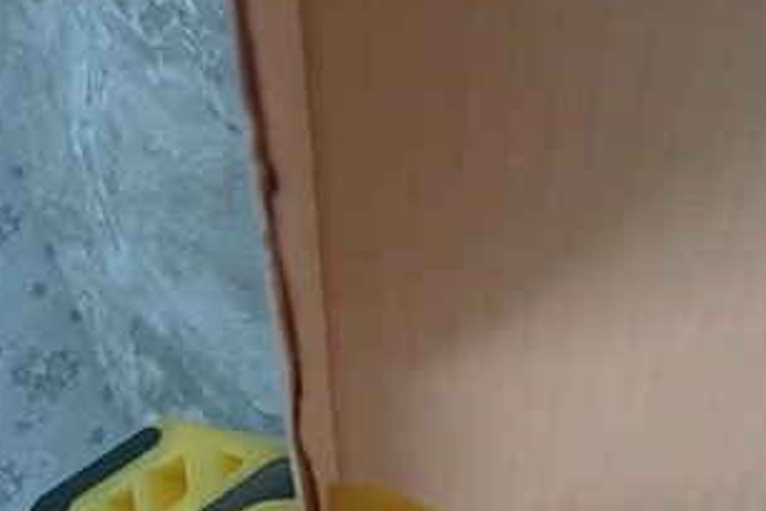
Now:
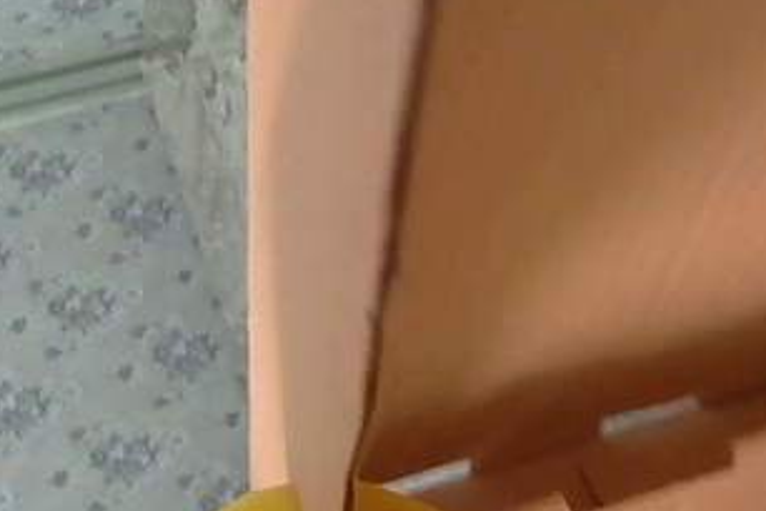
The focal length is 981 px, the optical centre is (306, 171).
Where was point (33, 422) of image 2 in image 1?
out of view
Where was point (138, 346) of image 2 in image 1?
out of view
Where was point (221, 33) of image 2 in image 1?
out of view
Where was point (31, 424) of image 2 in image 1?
out of view
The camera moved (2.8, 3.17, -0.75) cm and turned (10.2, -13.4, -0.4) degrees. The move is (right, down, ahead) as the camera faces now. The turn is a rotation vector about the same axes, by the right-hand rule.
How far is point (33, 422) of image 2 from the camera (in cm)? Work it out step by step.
Match in image 1: out of view, so can't triangulate
Depth ≈ 70.6 cm
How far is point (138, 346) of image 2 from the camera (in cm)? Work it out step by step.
Match in image 1: out of view, so can't triangulate
Depth ≈ 73.8 cm
